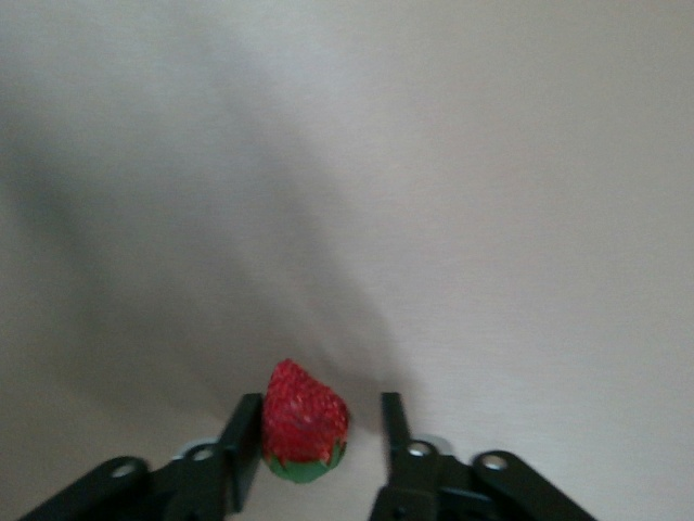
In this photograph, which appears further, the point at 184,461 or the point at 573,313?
the point at 573,313

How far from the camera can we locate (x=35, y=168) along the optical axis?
171 mm

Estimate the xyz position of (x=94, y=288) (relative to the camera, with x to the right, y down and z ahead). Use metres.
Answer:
(-0.102, 0.010, 0.166)

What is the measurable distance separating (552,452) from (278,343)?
114mm

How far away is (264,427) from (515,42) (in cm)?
18.3

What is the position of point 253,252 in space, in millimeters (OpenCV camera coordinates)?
(-39, -4, 168)

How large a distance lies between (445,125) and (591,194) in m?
0.07

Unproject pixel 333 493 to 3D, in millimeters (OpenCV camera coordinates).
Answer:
(-6, 88, 158)

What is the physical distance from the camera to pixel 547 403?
6.39 inches

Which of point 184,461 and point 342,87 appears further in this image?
point 342,87

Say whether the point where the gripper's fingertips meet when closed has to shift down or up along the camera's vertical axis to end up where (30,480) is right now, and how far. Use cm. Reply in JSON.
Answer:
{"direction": "down", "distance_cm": 2.3}

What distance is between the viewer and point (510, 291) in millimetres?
167

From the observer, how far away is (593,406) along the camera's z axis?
16.2 cm

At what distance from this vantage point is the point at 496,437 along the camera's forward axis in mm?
161

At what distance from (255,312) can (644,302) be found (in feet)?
0.51

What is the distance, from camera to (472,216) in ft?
0.56

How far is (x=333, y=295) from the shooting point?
16.7 centimetres

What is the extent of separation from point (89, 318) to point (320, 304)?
9.2cm

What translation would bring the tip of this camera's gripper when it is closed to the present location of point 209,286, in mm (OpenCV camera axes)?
(-45, -50, 3)

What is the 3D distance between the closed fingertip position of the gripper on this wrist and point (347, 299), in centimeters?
4.6

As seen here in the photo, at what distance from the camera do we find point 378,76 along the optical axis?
176mm

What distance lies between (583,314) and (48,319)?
21.3 centimetres

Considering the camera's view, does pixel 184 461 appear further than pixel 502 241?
No

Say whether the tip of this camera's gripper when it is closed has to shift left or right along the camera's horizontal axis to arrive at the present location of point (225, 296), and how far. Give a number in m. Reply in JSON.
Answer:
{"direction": "left", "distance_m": 0.039}

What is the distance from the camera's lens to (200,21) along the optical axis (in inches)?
6.97
